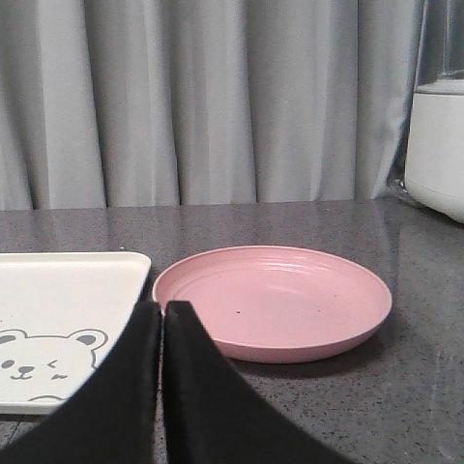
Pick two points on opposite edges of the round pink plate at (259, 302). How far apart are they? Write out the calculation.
Actual size ≈ 19.0 cm
Edges: (152, 295), (389, 312)
Size in pixels = √((389 − 152)² + (312 − 295)²) = 238 px
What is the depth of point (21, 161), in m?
0.825
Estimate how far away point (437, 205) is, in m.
0.633
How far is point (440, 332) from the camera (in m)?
0.388
